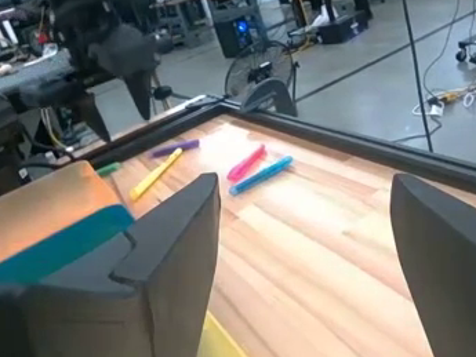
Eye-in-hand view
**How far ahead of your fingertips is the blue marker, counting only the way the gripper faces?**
0.398 m

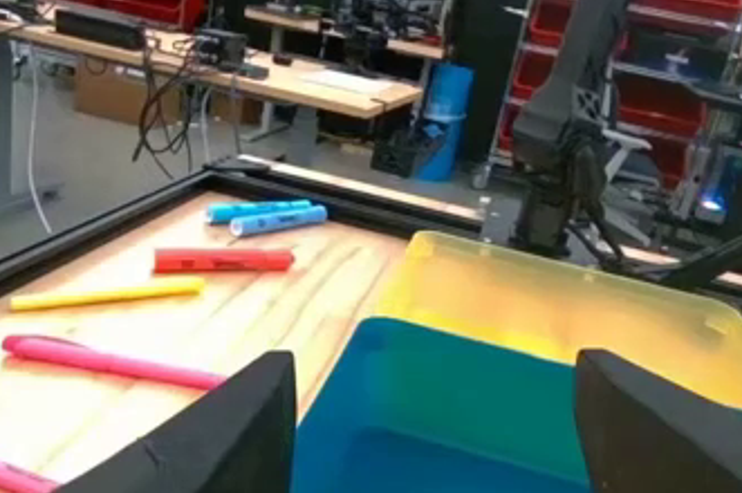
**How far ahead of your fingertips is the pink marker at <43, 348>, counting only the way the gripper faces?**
0.292 m

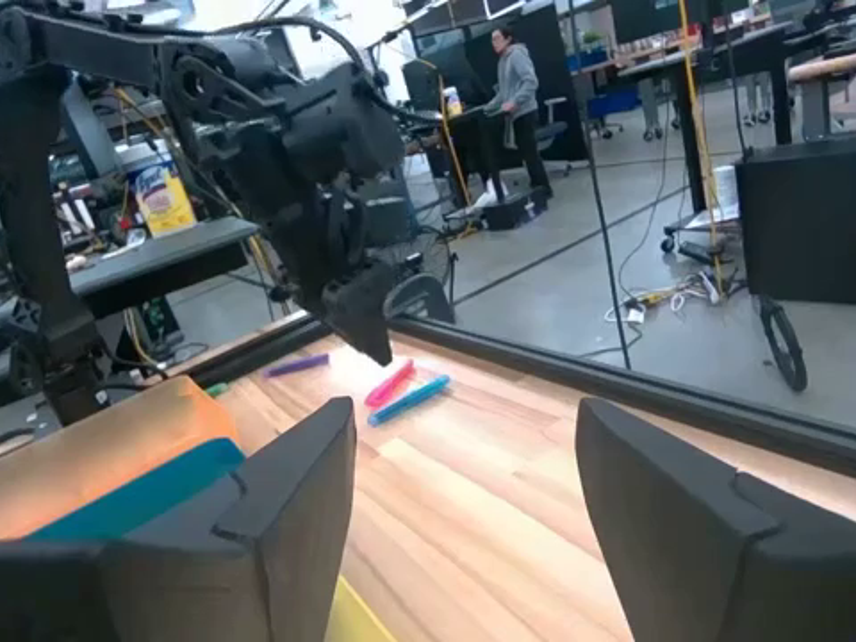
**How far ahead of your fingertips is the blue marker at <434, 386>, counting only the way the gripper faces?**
0.398 m

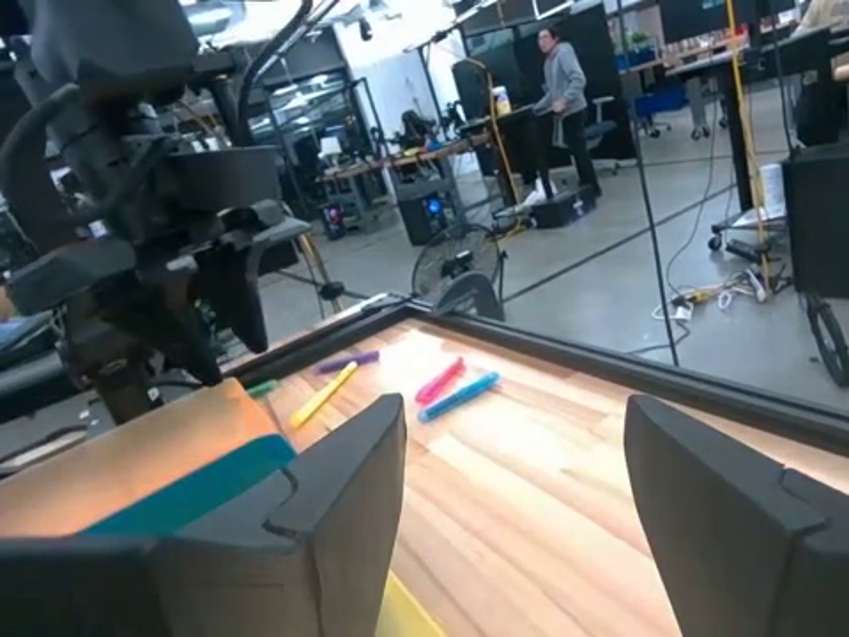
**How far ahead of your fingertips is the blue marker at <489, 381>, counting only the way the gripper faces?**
0.400 m

